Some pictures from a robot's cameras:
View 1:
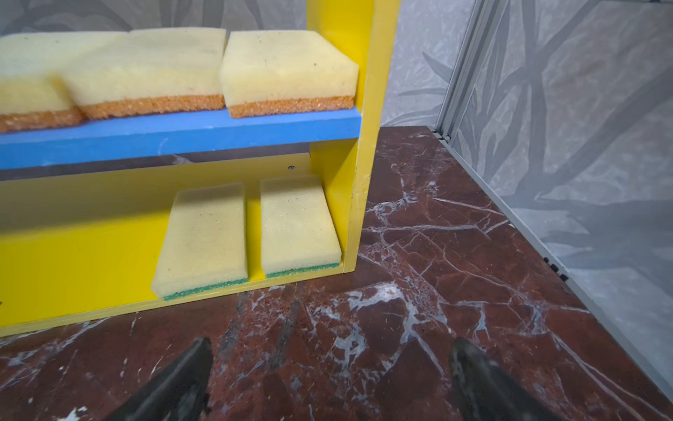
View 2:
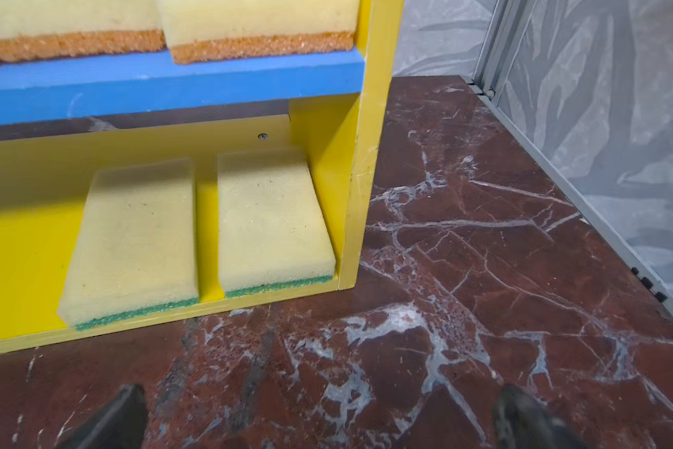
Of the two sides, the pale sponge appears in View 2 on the left.
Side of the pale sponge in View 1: left.
